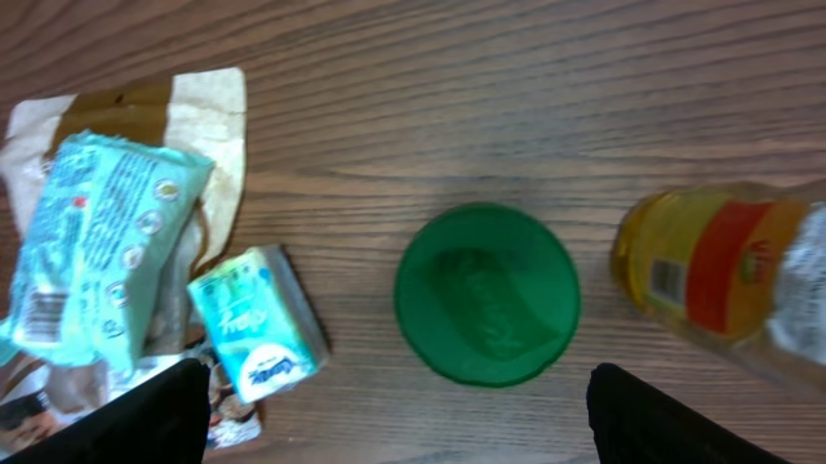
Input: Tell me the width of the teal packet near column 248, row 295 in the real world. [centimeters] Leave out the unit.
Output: 5.3
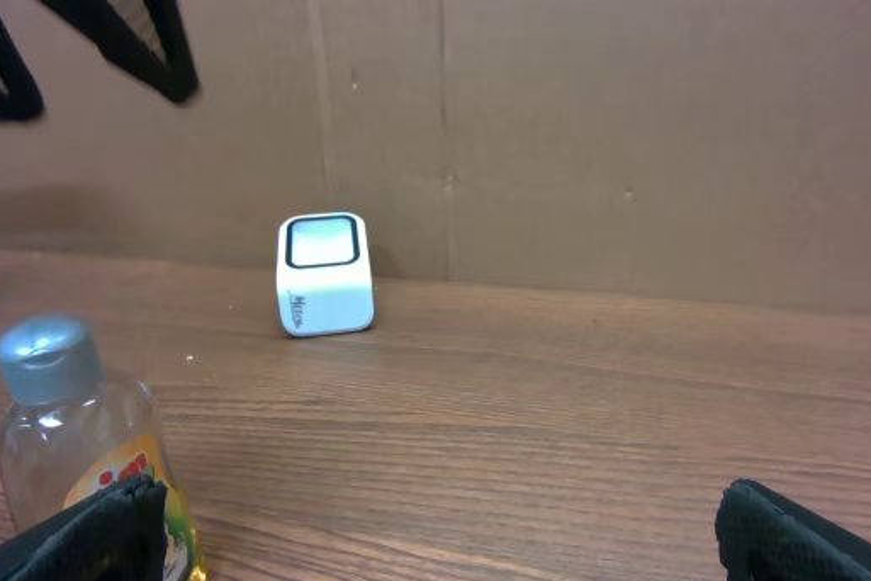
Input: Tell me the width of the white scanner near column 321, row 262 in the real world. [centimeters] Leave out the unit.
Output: 8.6
